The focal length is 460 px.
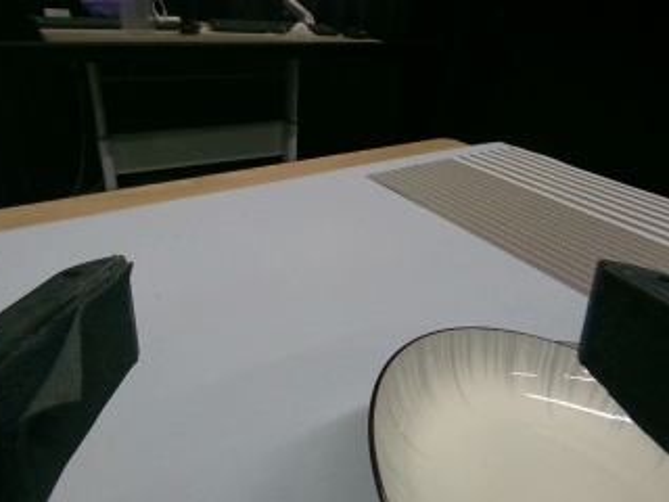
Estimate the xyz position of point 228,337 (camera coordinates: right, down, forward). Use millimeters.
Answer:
(-67, 55, 286)

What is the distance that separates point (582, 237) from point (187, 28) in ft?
3.965

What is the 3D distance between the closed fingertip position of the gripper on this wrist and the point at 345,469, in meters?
0.139

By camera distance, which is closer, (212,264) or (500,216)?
(212,264)

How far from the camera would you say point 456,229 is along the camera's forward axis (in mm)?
448

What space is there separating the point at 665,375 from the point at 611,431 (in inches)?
7.66

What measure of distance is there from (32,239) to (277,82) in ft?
5.060

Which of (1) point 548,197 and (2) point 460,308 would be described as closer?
(2) point 460,308

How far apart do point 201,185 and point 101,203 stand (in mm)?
109

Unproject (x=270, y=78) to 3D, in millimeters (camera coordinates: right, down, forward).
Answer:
(-249, -668, 1747)

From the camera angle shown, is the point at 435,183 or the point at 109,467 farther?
the point at 435,183

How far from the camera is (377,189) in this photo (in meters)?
0.521

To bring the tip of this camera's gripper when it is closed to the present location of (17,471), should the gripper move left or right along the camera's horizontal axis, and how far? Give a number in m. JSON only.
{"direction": "left", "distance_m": 0.043}

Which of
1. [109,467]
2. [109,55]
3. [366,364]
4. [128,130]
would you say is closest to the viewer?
[109,467]

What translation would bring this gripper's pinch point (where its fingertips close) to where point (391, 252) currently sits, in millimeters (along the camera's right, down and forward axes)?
(46, -7, 284)

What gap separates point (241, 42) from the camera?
1.176 metres

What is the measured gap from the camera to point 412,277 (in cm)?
36.7

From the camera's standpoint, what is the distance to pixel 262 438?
225mm

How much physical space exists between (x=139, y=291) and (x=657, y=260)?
17.55 inches

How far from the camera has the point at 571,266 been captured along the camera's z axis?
1.310ft

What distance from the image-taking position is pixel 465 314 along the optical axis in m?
0.329

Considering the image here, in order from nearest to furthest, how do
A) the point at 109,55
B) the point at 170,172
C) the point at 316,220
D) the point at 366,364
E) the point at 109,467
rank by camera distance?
the point at 109,467 < the point at 366,364 < the point at 316,220 < the point at 109,55 < the point at 170,172

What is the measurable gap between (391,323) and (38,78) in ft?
5.176

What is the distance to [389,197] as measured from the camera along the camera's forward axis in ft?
1.641

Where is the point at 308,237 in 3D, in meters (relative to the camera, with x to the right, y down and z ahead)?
(-0.024, -0.012, 0.409)

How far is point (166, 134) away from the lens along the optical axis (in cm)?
164.1

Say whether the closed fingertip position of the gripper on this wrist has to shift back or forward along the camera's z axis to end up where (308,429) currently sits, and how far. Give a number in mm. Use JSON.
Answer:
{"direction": "forward", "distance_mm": 118}
